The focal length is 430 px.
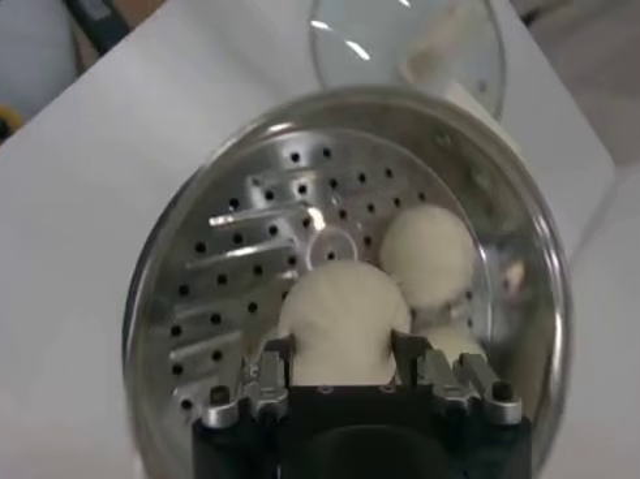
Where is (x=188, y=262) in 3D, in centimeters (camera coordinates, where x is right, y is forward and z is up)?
(-8.0, 26.5, -1.4)

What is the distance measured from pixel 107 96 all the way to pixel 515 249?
0.376m

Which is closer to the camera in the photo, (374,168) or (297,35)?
(374,168)

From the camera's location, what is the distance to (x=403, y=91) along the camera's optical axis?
25.3 centimetres

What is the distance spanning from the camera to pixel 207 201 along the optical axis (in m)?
0.272

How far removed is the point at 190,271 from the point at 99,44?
108.9cm

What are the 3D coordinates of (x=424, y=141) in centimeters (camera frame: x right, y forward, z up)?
(7.6, 31.6, 7.2)

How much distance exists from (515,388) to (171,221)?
27.6 centimetres

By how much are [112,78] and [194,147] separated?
0.303ft

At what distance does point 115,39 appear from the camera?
110.4 centimetres

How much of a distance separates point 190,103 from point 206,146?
44 mm

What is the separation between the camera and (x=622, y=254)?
595 mm

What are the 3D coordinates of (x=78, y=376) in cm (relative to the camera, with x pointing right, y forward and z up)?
(-20.9, 37.4, -11.9)

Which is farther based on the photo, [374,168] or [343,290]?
[374,168]

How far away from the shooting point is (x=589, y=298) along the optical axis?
580 mm

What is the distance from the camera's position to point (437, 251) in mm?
301

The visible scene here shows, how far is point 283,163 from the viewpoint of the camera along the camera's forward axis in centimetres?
29.6

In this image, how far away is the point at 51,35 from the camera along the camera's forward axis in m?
0.865

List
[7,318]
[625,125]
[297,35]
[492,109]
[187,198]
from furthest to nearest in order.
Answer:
[625,125]
[492,109]
[297,35]
[7,318]
[187,198]

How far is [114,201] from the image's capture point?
393mm

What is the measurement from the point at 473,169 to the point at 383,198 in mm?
69

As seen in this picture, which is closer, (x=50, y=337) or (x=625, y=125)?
(x=50, y=337)

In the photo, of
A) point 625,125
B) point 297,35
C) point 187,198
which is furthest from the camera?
point 625,125
